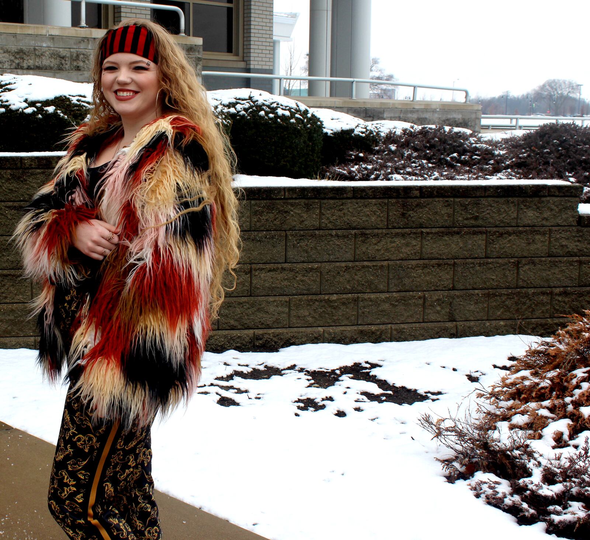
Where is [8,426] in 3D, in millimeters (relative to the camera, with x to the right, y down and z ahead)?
(-1685, 920, 4020)

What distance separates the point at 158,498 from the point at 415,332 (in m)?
3.22

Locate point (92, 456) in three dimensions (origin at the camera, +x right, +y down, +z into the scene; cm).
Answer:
(-63, 58, 212)

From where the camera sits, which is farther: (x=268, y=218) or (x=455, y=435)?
(x=268, y=218)

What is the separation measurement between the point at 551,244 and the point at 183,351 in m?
4.73

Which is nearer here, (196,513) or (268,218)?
(196,513)

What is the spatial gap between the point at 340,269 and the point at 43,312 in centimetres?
360

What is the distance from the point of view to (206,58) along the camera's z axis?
17.0 metres

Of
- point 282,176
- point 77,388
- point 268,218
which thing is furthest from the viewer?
point 282,176

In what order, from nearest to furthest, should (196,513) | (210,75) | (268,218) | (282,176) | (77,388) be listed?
(77,388)
(196,513)
(268,218)
(282,176)
(210,75)

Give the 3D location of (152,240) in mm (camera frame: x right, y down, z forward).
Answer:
(-416, -86, 1991)

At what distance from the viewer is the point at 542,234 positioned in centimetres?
599

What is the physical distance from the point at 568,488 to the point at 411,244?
3.00 metres

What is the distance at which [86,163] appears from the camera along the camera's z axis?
7.64ft

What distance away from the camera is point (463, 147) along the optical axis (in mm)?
9453

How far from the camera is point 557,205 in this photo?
600 cm

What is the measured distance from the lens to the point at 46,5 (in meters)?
11.1

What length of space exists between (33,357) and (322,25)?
667 inches

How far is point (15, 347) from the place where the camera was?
5.27 meters

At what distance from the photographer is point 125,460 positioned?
7.23 ft

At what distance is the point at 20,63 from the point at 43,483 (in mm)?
6059

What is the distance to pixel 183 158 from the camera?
6.89ft

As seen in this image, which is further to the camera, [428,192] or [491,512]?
[428,192]
